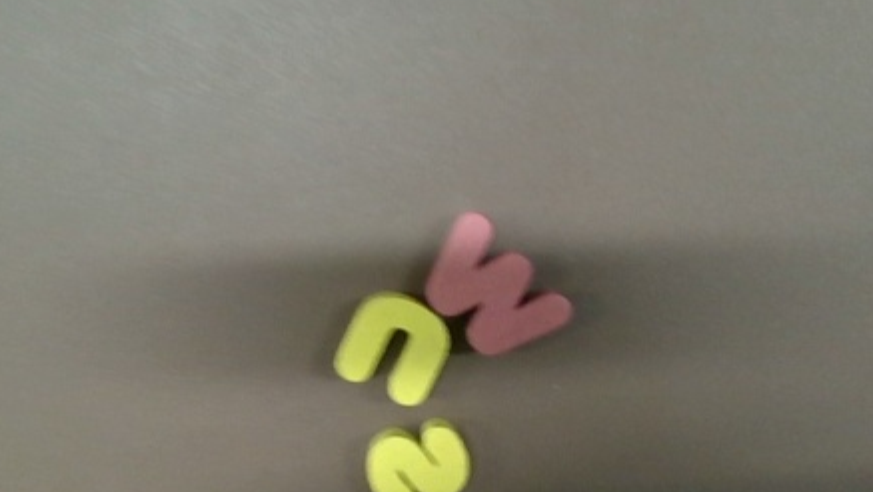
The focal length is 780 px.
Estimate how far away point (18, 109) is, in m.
0.184
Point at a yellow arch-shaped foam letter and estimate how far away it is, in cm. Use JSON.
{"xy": [390, 313], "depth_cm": 18.7}
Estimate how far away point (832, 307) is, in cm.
19.5
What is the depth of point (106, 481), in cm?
20.1
